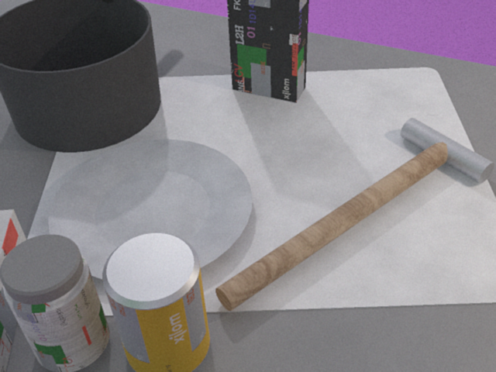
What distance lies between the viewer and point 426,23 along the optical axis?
85.10 inches

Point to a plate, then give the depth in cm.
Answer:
(153, 199), 65.8 cm

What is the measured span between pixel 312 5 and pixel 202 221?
1.842 metres

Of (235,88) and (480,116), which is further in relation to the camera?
(235,88)

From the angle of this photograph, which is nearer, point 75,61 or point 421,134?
point 421,134

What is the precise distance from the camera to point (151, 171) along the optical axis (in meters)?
0.692

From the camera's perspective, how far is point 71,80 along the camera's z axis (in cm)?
65.8

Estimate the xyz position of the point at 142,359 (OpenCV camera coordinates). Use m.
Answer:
(-0.085, 0.139, 0.479)

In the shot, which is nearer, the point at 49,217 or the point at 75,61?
the point at 49,217

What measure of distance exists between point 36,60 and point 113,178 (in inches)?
9.95

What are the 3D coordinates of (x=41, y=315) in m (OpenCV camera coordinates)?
(-0.155, 0.097, 0.448)

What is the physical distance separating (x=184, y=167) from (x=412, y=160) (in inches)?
10.14

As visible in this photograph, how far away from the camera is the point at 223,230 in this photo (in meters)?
0.610

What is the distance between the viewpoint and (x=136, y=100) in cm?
72.5

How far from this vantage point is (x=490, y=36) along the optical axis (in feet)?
6.834

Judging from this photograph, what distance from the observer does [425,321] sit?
1.768 feet

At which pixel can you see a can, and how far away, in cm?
(158, 303), 43.0 cm

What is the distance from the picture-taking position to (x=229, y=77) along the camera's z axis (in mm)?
838

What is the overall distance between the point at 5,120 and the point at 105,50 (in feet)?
0.559
